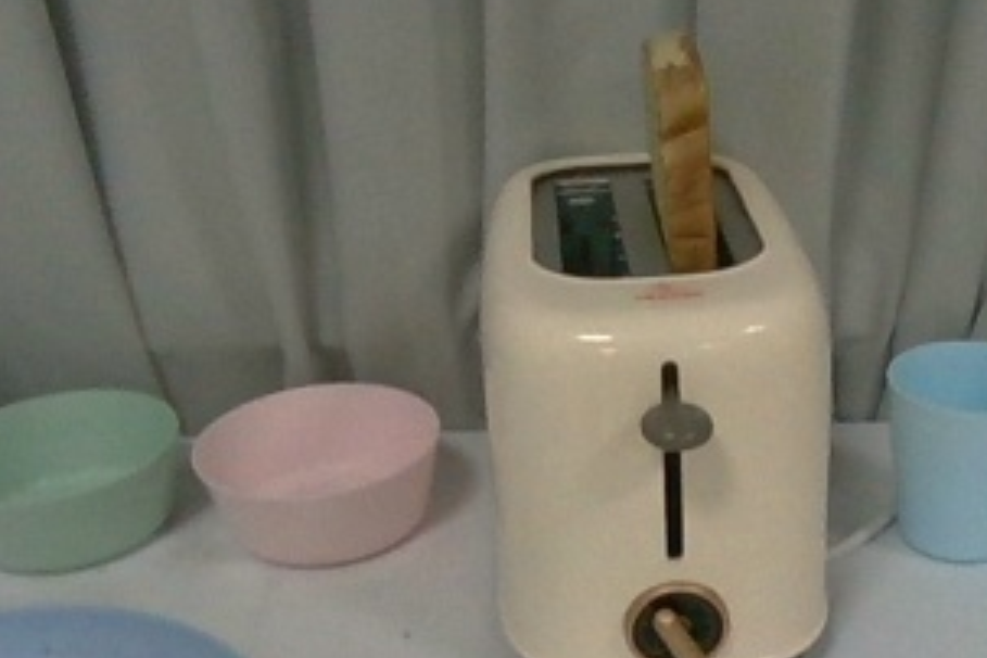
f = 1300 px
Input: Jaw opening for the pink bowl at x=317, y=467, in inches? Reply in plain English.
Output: The pink bowl at x=317, y=467 is roughly 4 inches across.
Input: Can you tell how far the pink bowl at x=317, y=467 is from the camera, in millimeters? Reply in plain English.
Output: In this image, the depth of the pink bowl at x=317, y=467 is roughly 671 millimeters.
